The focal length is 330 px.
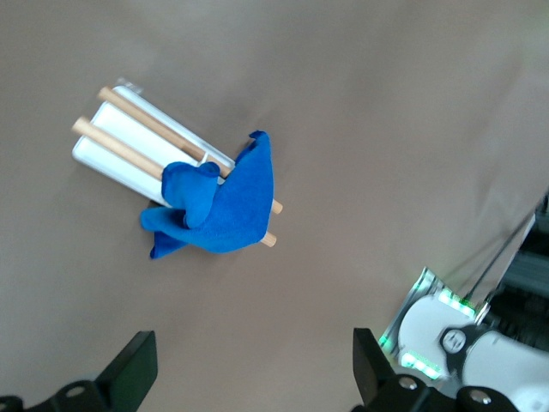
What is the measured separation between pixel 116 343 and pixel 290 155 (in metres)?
0.38

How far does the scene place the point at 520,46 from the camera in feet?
2.42

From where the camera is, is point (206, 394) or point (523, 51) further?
point (523, 51)

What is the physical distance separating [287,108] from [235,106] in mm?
86

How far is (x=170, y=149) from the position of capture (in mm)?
396

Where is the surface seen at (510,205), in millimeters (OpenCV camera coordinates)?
(576, -10, 812)

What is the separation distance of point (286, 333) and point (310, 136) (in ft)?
1.13

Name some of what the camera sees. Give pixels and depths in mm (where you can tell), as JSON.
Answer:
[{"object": "towel", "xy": [219, 210], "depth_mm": 359}, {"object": "rack", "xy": [120, 138]}]

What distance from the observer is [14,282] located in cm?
40.9

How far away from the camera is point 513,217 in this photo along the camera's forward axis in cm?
82.5

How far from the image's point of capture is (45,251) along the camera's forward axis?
418 millimetres

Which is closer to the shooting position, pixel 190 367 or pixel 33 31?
pixel 33 31

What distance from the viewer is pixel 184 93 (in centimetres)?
45.9

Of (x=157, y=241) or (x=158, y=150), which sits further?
(x=157, y=241)

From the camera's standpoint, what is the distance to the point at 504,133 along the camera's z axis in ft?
2.49

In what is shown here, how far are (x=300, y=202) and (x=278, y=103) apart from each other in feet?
0.54

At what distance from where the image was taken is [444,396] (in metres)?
0.10

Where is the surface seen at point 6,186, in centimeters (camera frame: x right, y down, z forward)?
(-32.2, -2.7, 39.2)
